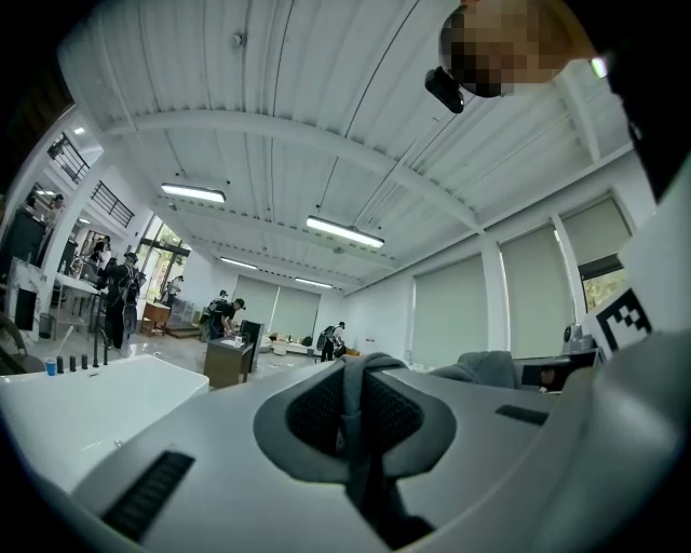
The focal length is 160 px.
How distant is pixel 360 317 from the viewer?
5.04 metres

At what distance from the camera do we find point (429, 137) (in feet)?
3.76

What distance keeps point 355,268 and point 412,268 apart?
5.305 feet

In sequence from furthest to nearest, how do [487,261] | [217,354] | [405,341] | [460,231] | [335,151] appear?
[405,341] → [460,231] → [487,261] → [217,354] → [335,151]

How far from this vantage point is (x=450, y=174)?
1.46m

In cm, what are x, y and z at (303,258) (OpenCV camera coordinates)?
(-121.8, -52.7, 433.0)

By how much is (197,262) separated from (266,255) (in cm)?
280.3

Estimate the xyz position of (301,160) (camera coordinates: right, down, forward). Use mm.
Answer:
(-538, -1353, 1598)

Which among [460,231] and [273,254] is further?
[273,254]

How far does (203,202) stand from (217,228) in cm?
103.0

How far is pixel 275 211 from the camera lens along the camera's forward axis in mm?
2539

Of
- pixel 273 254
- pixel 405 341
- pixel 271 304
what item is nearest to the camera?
pixel 405 341

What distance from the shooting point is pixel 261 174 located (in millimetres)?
1799

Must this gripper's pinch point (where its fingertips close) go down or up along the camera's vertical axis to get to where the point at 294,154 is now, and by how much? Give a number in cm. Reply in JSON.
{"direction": "up", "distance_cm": 144.1}

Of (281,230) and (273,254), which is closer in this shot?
(281,230)

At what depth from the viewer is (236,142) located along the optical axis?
4.335 ft

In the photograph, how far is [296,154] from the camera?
1528mm

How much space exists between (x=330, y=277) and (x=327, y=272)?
16.4cm

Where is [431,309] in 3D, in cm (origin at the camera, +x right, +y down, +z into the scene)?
(152.3, 58.1, 279.7)

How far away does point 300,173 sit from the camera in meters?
1.78

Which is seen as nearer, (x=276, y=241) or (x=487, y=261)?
(x=487, y=261)

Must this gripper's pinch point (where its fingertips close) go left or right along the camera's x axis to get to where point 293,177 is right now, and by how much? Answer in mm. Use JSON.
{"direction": "left", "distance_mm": 722}

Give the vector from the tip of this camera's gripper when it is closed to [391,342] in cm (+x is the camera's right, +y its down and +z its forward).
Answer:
(92.6, 137.2, 326.6)

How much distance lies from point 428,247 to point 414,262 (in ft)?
2.15

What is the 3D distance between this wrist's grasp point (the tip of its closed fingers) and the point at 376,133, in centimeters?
182.0

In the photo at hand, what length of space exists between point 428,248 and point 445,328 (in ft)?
4.63

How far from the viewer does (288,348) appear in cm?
554.3
